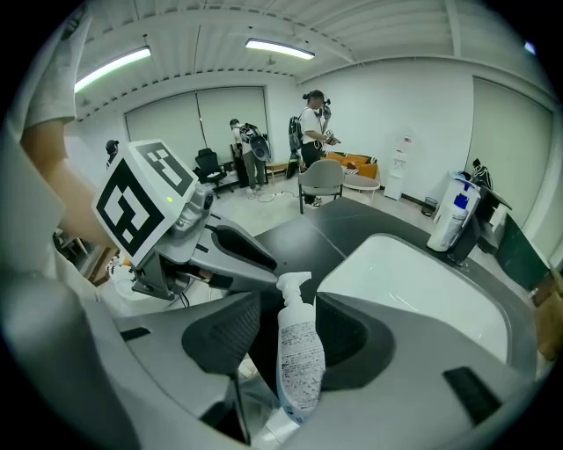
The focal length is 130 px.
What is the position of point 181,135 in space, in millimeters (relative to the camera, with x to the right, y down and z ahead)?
(-2453, -2180, 2331)

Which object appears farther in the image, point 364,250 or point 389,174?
point 389,174

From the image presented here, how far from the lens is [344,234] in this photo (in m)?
0.303

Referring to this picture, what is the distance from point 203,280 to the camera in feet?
0.366

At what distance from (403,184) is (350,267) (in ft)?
9.617

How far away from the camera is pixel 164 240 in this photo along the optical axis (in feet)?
0.275

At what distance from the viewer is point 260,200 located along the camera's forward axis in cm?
251.4

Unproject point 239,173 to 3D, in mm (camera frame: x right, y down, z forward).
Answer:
(-1091, -1304, 3029)

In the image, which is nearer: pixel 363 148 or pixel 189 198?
pixel 189 198

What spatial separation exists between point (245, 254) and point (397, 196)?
308.0 cm

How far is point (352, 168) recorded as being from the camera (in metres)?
2.508

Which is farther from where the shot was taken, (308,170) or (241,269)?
(308,170)

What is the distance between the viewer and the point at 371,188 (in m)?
1.461

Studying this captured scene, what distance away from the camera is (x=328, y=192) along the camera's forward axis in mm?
1430

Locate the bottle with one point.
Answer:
[299, 352]

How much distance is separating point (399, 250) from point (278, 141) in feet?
13.342

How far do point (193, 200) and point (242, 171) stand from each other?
3.338 metres

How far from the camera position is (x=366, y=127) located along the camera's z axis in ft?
7.151
